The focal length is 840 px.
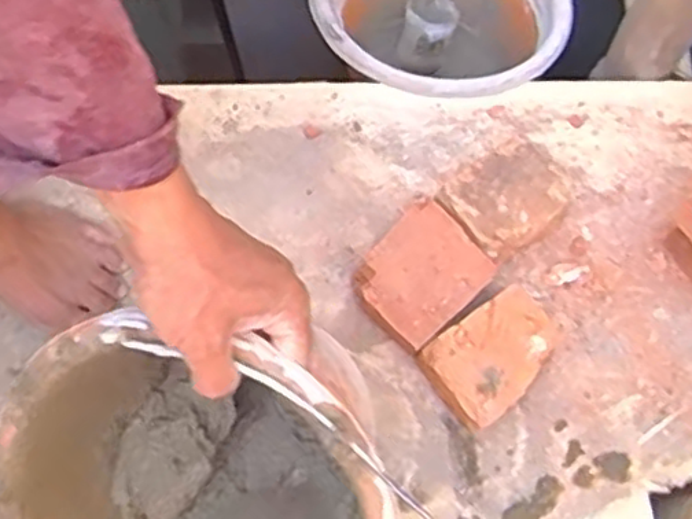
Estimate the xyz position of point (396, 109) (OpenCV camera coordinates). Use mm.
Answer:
(47, -141, 791)

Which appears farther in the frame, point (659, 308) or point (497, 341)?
point (659, 308)

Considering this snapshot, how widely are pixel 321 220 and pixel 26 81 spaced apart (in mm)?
441

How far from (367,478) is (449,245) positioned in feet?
0.934

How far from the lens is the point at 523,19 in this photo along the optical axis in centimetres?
90.6

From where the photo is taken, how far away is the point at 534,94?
79.3cm

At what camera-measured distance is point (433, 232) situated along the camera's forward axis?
2.269 feet

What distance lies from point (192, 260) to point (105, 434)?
0.222 m

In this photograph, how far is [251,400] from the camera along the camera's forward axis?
2.030 feet

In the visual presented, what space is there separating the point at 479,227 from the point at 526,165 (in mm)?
72

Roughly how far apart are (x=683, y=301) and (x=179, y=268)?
0.509 meters

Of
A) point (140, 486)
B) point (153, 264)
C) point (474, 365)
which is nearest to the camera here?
point (153, 264)

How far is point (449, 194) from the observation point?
2.304 feet

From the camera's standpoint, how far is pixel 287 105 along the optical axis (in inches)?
30.76

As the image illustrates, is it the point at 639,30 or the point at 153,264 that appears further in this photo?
the point at 639,30

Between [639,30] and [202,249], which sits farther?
[639,30]

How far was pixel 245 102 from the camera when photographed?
0.779 m

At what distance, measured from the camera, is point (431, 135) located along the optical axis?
0.782m

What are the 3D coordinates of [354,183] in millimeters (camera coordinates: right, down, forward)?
(8, -69, 758)

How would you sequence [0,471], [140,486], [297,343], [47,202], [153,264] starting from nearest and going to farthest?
[153,264]
[297,343]
[0,471]
[140,486]
[47,202]

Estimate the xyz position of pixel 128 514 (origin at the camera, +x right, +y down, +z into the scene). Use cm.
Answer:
(-15.1, 17.7, 58.5)

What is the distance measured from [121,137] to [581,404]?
489 millimetres

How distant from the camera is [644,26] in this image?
737mm
